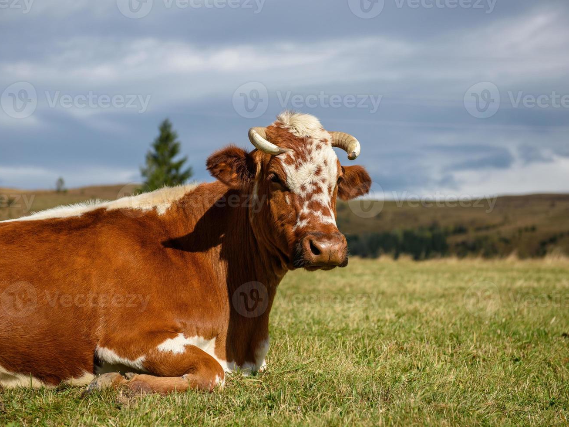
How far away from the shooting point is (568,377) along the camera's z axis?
5.58m

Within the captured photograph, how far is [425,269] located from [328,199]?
15.9 meters

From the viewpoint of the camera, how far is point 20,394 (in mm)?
4409

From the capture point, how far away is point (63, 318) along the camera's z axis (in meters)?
4.66

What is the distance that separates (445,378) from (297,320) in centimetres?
308

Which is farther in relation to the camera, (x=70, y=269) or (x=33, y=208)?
(x=33, y=208)

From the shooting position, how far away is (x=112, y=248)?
5.02 metres

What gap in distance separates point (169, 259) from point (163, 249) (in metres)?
0.13

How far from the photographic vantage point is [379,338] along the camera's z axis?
6593 mm

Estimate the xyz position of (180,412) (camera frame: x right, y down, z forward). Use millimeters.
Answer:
(-798, 1529, 3847)

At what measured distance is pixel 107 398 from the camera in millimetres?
4128

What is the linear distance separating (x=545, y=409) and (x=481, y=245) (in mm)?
66748

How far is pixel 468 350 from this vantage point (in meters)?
6.28

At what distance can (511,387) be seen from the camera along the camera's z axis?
500cm

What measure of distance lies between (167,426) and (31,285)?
2123mm

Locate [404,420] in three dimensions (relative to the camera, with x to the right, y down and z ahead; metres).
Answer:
(0.89, 1.53, 3.73)

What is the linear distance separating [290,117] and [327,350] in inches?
110

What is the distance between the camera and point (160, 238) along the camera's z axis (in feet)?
17.3

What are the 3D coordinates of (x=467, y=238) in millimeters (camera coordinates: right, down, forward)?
(25954, 3481, 71168)

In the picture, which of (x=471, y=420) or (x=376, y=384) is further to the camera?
(x=376, y=384)

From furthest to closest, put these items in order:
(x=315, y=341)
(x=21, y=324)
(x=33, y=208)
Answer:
1. (x=33, y=208)
2. (x=315, y=341)
3. (x=21, y=324)

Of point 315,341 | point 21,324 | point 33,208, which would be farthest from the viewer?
point 33,208

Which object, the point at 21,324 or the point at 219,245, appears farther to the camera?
the point at 219,245
